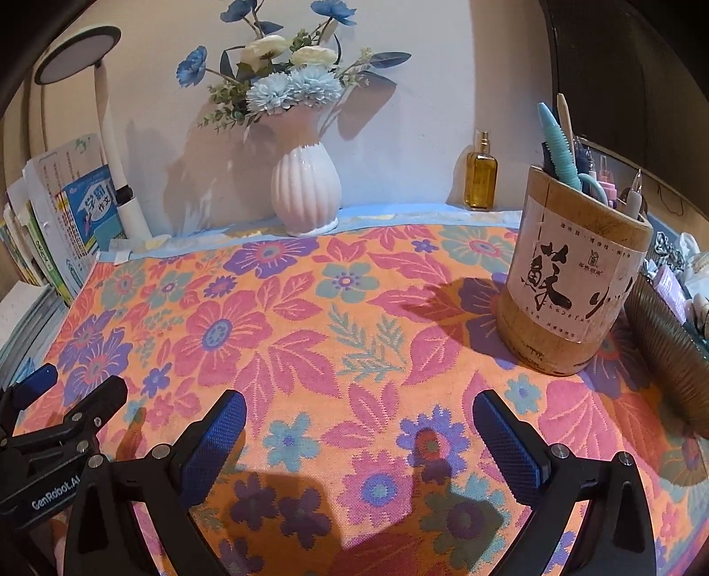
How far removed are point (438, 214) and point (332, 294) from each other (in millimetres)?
233

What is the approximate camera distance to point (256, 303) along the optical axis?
0.782 feet

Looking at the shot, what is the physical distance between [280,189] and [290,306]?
162 millimetres

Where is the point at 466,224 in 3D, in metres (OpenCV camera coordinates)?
(0.144, -0.119, 0.330)

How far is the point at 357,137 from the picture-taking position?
0.36m

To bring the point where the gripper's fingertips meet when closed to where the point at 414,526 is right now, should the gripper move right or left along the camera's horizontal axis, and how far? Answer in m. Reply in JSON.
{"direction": "right", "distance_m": 0.026}

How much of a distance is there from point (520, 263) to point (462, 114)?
1.101 ft

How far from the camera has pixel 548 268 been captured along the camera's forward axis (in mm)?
127

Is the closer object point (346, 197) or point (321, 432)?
point (321, 432)

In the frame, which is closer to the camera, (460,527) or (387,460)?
(460,527)

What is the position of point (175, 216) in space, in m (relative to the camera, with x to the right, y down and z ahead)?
(-0.358, -0.191, 0.424)

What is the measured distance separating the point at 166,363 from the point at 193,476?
172 mm

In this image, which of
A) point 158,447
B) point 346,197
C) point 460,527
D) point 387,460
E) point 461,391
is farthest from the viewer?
point 346,197

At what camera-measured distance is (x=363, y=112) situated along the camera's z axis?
331mm

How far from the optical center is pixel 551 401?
140 millimetres

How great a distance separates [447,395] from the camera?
156mm

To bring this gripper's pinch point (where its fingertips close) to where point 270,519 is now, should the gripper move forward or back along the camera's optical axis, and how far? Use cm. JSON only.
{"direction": "back", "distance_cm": 2.4}

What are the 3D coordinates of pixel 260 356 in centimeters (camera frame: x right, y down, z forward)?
(-7.2, 3.1, 19.2)

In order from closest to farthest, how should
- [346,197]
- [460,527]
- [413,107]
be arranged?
[460,527]
[413,107]
[346,197]

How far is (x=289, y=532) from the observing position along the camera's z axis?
0.10 metres

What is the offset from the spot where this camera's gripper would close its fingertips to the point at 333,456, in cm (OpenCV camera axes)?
(-1.4, 4.1, 0.5)

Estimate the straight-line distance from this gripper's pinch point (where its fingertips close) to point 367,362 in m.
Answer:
0.05

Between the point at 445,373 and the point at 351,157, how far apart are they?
1.181ft

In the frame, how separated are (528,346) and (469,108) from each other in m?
0.39

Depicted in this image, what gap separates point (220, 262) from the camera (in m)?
0.31

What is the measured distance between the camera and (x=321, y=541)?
97 mm
